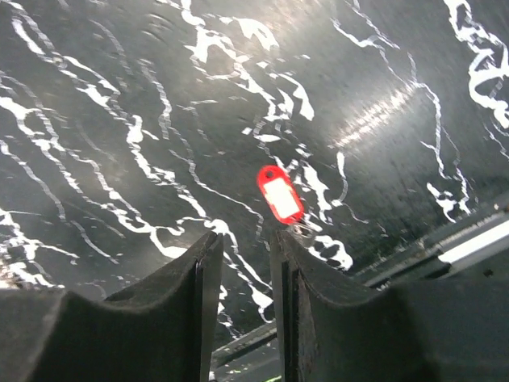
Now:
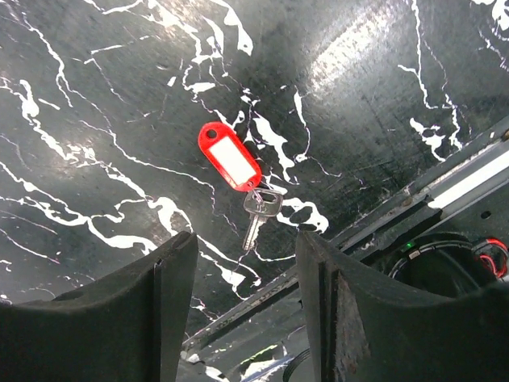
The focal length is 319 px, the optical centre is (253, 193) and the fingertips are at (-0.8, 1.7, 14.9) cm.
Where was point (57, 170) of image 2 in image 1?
[140, 185]
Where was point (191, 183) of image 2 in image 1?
[244, 211]
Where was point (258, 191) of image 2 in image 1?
[297, 226]
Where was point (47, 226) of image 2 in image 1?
[117, 229]
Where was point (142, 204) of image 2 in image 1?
[200, 223]
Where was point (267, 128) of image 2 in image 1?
[313, 176]
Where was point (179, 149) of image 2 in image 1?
[240, 182]
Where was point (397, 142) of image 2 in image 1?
[416, 201]
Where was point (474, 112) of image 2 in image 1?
[481, 186]
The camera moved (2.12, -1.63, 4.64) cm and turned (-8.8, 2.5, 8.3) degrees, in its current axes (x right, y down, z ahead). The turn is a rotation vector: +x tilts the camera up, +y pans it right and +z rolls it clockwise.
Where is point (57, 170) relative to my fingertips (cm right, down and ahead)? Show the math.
In image 1: (140, 185)
Lens distortion: small
With the camera's turn undone = (140, 185) rotated by (8.8, -2.5, -8.3) degrees = (119, 153)
Shift in x = 119 - 57 = 62 px
Pixels from centre = 119 - 253 = -134 px
Depth = (focal length * move right - pixels from centre * move ahead) / shift = (319 * 2.12 - (-134) * 4.64) / 62 = (676.28 - (-621.76)) / 62 = 1298.04 / 62 = 20.9 cm
Right of the camera = (x - centre x) * depth / focal length = (57 - 253) * 20.9 / 319 = -12.8 cm
Down from the camera = (y - centre y) * depth / focal length = (170 - 193) * 20.9 / 319 = -1.5 cm
Offset = (right, down, depth) - fingertips = (-12.8, -1.5, 20.9) - (-0.8, 1.7, 14.9) = (-12.0, -3.2, 6.0) cm
Would the fingertips close on that exact spot? no
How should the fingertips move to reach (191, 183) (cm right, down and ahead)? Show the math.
In image 1: (244, 211)
Lens distortion: small
With the camera's turn undone = (244, 211) rotated by (8.8, -2.5, -8.3) degrees = (229, 164)
Shift in x = 229 - 191 = 38 px
Pixels from centre = 229 - 253 = -24 px
Depth = (focal length * move right - pixels from centre * move ahead) / shift = (319 * 2.12 - (-24) * 4.64) / 38 = (676.28 - (-111.36)) / 38 = 787.64 / 38 = 20.7 cm
Right of the camera = (x - centre x) * depth / focal length = (191 - 253) * 20.7 / 319 = -4.0 cm
Down from the camera = (y - centre y) * depth / focal length = (183 - 193) * 20.7 / 319 = -0.6 cm
Offset = (right, down, depth) - fingertips = (-4.0, -0.6, 20.7) - (-0.8, 1.7, 14.9) = (-3.2, -2.3, 5.8) cm
Would the fingertips close on that exact spot? no
